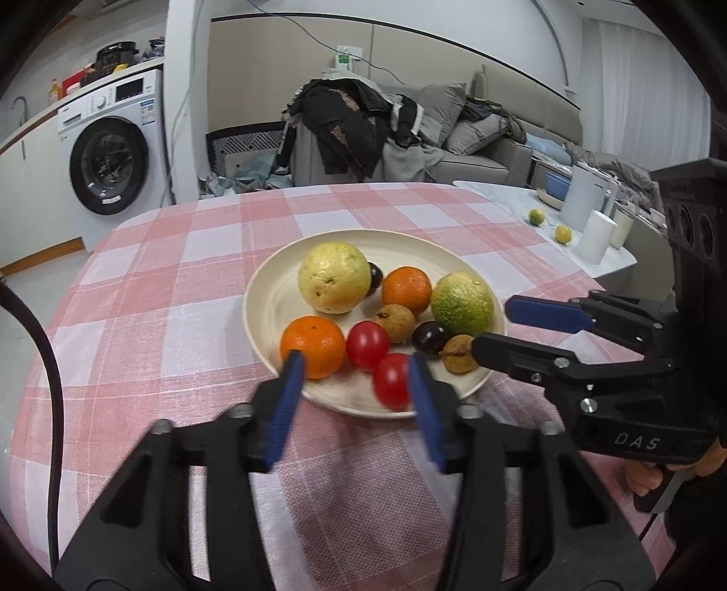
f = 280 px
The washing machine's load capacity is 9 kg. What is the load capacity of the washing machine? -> 9 kg
Camera-to-point 215,108 range? I need it in inches. -> 52.4 inches.
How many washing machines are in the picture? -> Just one
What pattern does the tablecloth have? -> Pink and white checks
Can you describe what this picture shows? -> A round cream plate of mixed fruit and walnuts sits on a checked tablecloth with black gripper jaws around it, and a sofa and a washing machine are in the room behind.
